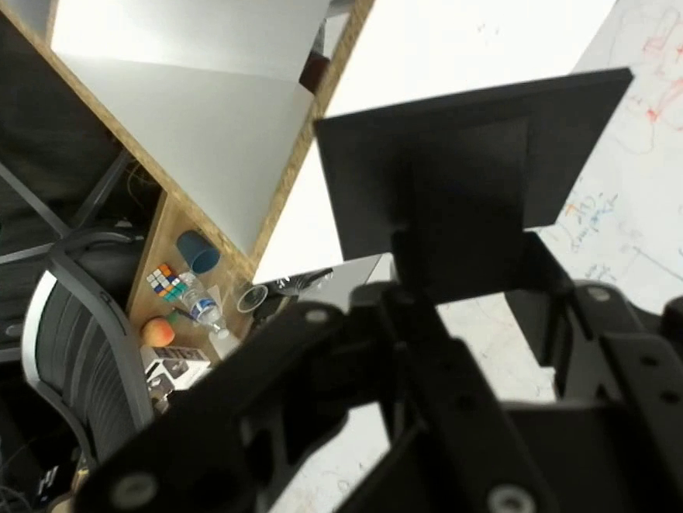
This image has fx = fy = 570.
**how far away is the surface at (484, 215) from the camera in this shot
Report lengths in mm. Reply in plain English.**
Measured from the camera, the surface at (484, 215) is 144 millimeters away.

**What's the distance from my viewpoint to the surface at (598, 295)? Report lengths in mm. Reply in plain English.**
Measured from the camera, the surface at (598, 295) is 124 millimeters away.

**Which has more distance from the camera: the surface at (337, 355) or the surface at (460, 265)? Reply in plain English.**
Out of the surface at (460, 265) and the surface at (337, 355), the one further from the camera is the surface at (460, 265).

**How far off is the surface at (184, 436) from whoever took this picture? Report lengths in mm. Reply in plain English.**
The picture puts the surface at (184, 436) at a depth of 88 millimeters.

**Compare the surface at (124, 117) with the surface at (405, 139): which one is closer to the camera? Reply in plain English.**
Of the two, the surface at (124, 117) and the surface at (405, 139), the one nearest the camera is the surface at (405, 139).

